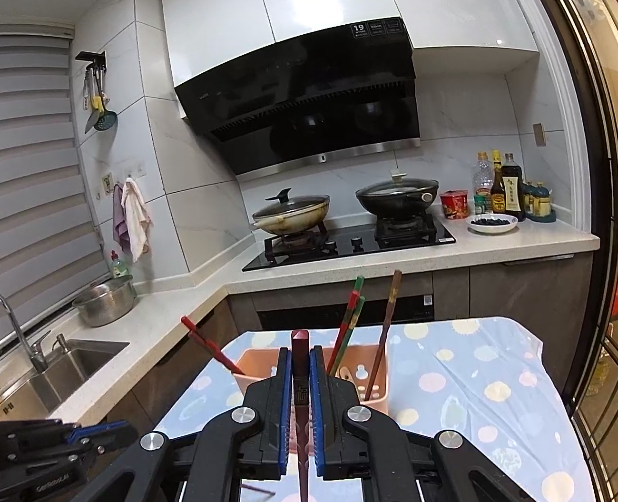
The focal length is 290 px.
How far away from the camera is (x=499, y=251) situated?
739 mm

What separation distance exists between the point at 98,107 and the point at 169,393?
104.2cm

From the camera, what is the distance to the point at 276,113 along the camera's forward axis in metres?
1.101

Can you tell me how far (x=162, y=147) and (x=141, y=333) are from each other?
0.669 meters

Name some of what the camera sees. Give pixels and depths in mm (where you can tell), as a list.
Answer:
- pale speckled counter [167, 317]: 790 mm
- slim dark-red chopstick [303, 446]

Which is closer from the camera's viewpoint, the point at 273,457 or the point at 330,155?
the point at 273,457

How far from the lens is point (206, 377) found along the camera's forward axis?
564mm

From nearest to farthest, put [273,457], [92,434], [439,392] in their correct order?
1. [273,457]
2. [92,434]
3. [439,392]

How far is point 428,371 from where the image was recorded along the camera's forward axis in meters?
0.446

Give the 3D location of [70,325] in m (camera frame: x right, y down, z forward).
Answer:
(-0.935, 0.261, 0.848)

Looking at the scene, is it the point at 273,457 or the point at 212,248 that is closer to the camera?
the point at 273,457

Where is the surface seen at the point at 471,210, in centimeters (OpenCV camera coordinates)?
(72.7, -19.9, 117.6)

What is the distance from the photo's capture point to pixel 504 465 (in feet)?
0.755

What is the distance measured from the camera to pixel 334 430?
0.071 m

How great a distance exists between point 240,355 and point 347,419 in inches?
23.87

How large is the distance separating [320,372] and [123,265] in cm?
123.3

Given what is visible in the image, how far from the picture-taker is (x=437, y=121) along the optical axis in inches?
46.74

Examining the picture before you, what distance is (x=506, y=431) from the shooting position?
0.277 meters
